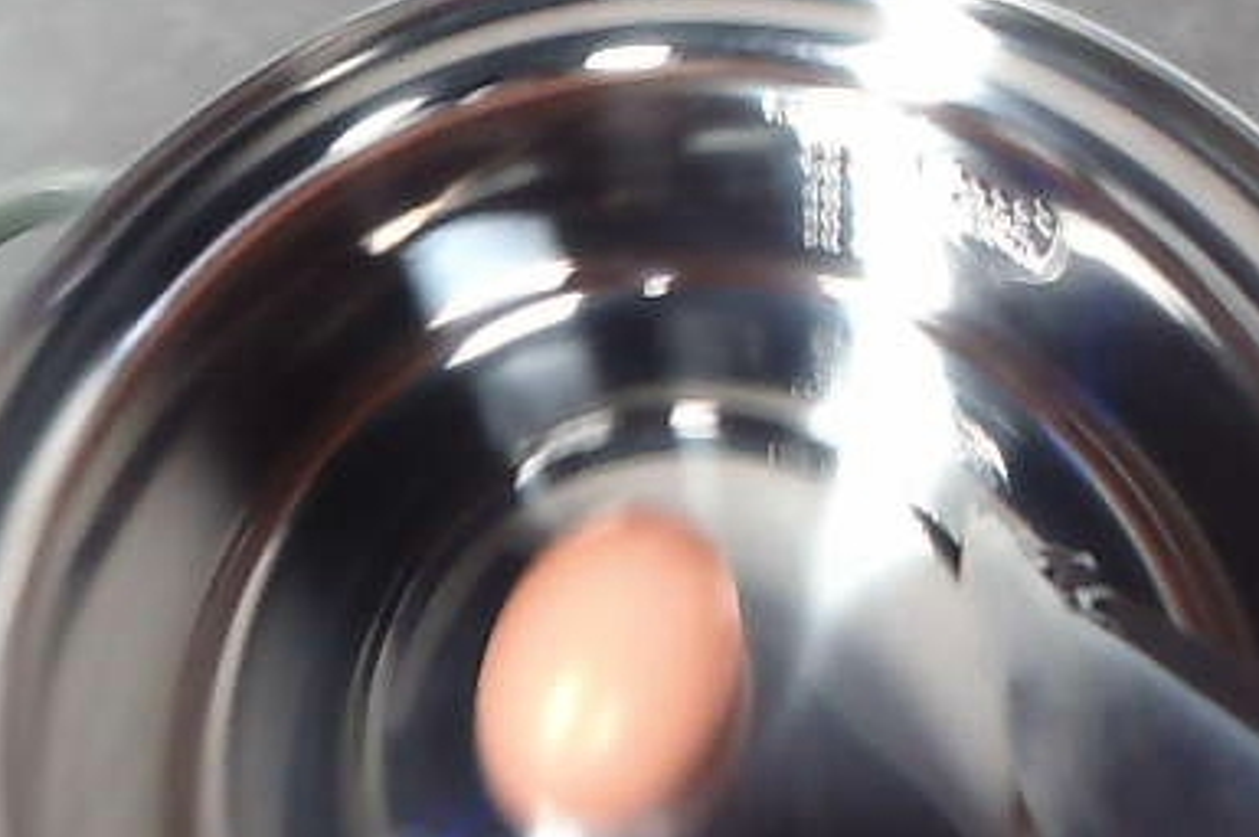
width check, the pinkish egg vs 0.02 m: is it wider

yes

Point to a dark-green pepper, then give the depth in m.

I can't spot any dark-green pepper.

